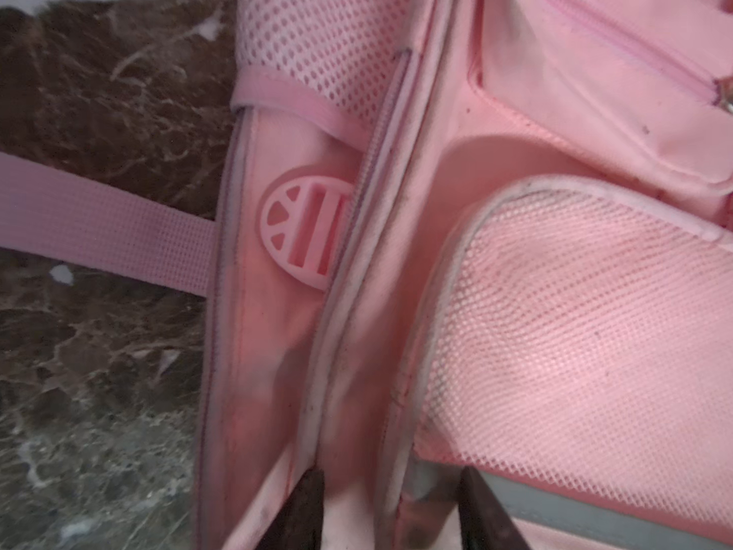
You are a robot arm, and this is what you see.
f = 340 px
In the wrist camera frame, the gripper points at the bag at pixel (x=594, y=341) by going up.
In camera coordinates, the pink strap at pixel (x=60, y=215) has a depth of 11 centimeters.
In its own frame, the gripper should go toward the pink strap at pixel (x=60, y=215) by 11 centimeters left and 6 centimeters up.
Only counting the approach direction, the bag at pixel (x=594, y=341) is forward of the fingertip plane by 2 centimeters.
